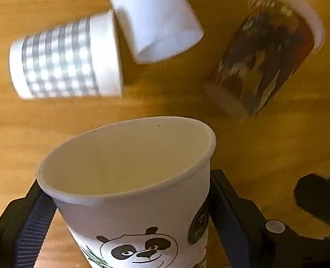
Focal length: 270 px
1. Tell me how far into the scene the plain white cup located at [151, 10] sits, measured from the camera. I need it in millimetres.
roughly 200 millimetres
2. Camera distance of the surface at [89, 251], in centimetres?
roughly 9 centimetres
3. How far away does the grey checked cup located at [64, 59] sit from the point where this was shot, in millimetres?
roughly 174 millimetres
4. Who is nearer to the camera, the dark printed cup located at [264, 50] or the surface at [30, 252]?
the surface at [30, 252]
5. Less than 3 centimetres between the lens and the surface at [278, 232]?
no
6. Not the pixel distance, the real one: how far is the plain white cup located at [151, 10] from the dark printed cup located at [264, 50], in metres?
roughly 0.10 metres
